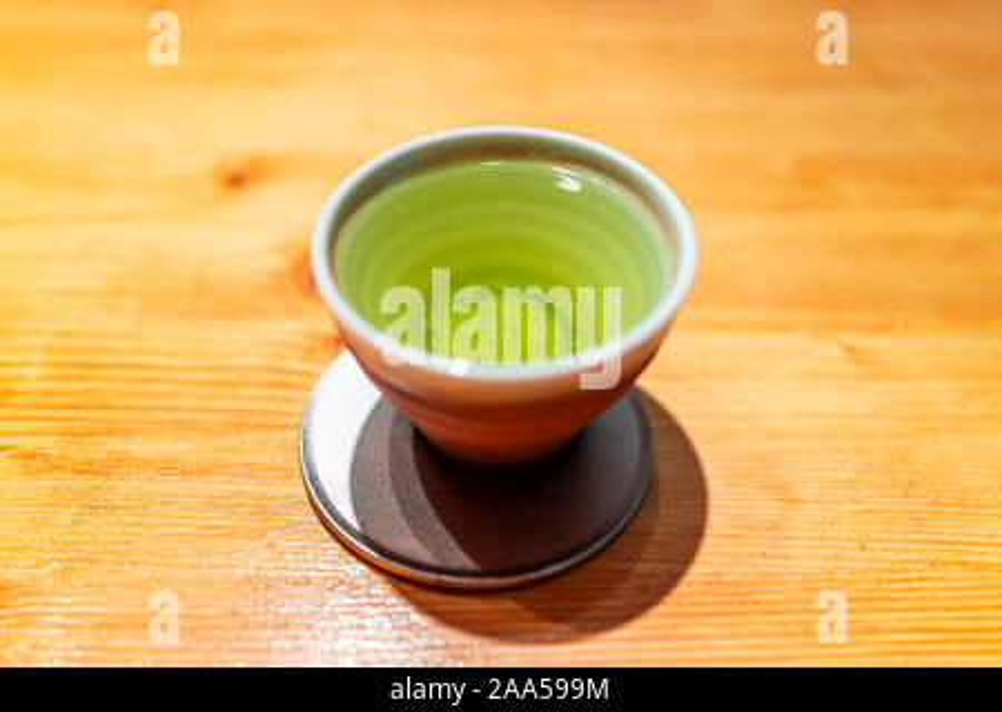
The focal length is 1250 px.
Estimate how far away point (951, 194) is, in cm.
45.0
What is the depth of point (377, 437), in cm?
34.8
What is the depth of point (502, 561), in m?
0.320
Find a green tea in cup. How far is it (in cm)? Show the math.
Location: (502, 259)
Endpoints: (332, 259), (666, 259)
Size in pixels = 666 - 332 = 334 px
Real size ≈ 9.1 cm
Depth = focal length * real size / size in pixels = 1250 * 9.1 / 334 = 34.1 cm
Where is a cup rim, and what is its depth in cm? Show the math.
Location: (511, 370)
Endpoints: (310, 259), (693, 254)
Size in pixels = sqrt((693 - 310)^2 + (259 - 254)^2) = 383 px
Real size ≈ 9.3 cm
Depth = focal length * real size / size in pixels = 1250 * 9.3 / 383 = 30.4 cm
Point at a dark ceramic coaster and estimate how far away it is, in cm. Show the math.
Location: (464, 499)
Endpoints: (303, 472), (633, 508)
Size in pixels = sqrt((633 - 303)^2 + (508 - 472)^2) = 332 px
Real size ≈ 8.9 cm
Depth = focal length * real size / size in pixels = 1250 * 8.9 / 332 = 33.5 cm
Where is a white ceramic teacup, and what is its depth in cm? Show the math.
Location: (504, 390)
Endpoints: (437, 443), (593, 141)
Size in pixels = sqrt((593 - 437)^2 + (443 - 141)^2) = 340 px
Real size ≈ 8.1 cm
Depth = focal length * real size / size in pixels = 1250 * 8.1 / 340 = 29.8 cm
